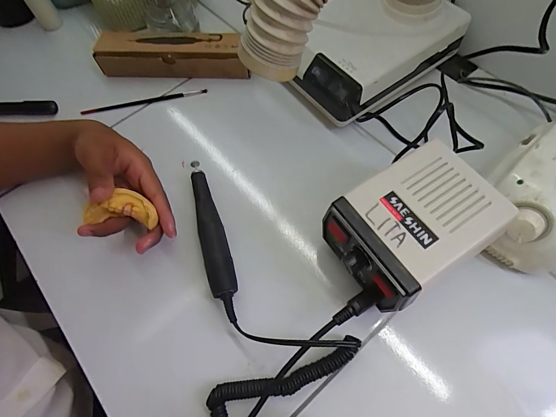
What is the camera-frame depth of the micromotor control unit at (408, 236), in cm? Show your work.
Edges: (349, 273), (480, 174)
Physical size across the view ≈ 14.9 cm
Apparent size = √((480 − 349)² + (273 − 174)²) = 164 px
Focal length ≈ 330 px
Depth = focal length × physical size / apparent size = 330 × 14.9 / 164 = 30.0 cm
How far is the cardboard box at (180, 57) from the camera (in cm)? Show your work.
Edges: (92, 54), (238, 55)
Physical size across the view ≈ 21.0 cm
Apparent size = √((238 − 92)² + (55 − 54)²) = 146 px
Depth = focal length × physical size / apparent size = 330 × 21.0 / 146 = 47.5 cm
